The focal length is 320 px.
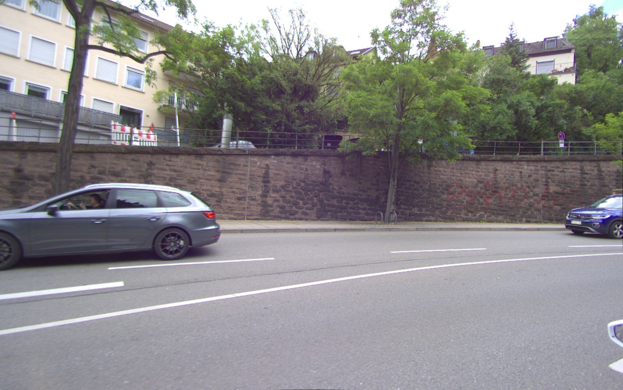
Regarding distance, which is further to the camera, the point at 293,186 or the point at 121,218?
the point at 293,186

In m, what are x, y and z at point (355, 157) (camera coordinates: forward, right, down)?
(17.17, 2.26, -2.08)

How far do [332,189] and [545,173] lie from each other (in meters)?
12.8

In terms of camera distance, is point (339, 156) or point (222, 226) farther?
point (339, 156)

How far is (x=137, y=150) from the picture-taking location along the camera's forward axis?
43.2 feet

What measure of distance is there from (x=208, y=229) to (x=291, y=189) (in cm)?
932

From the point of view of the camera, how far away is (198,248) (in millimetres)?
6586

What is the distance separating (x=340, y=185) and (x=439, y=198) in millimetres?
5784

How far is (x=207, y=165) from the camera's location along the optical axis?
14.5 meters

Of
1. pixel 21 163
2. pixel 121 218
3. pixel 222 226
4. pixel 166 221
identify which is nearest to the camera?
pixel 121 218

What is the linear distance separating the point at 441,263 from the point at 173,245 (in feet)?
18.0

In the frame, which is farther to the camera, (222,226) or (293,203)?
(293,203)

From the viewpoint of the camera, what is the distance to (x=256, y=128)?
22083mm

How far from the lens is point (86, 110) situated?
19.8 m

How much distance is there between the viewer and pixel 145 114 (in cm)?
2467

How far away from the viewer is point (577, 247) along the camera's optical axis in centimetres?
895

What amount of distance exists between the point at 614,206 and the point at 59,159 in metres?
19.1

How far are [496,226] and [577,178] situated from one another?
9.39 meters

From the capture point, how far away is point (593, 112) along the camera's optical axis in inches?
1272

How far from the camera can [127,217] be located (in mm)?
5915

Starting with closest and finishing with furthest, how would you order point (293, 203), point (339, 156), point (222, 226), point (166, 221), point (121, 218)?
point (121, 218) → point (166, 221) → point (222, 226) → point (293, 203) → point (339, 156)

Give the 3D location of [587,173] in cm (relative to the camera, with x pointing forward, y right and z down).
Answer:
(1875, 1608, -138)

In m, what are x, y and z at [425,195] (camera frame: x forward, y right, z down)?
(17.76, 6.23, -0.11)
